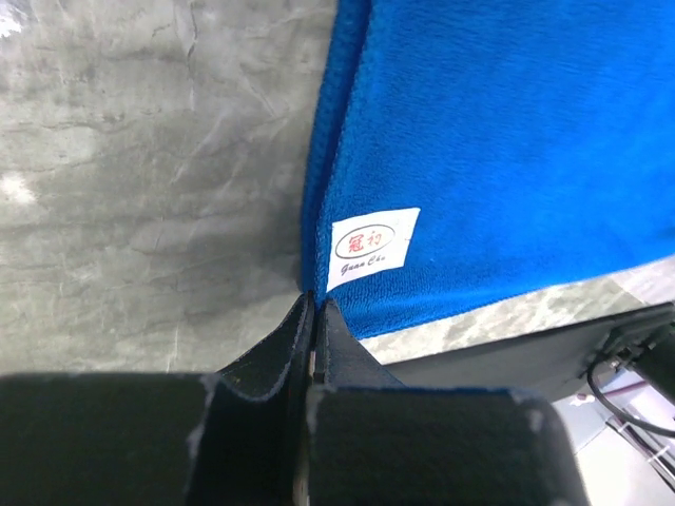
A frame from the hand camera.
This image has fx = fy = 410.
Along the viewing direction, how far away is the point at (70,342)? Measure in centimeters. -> Around 13.0 centimeters.
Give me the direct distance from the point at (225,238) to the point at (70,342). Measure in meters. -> It's about 0.059 meters.
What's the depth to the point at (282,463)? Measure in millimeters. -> I'd say 62 millimeters.
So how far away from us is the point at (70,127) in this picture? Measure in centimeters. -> 9.4 centimeters, roughly.
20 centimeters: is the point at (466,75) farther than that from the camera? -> no
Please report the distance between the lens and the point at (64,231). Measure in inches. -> About 4.2 inches.
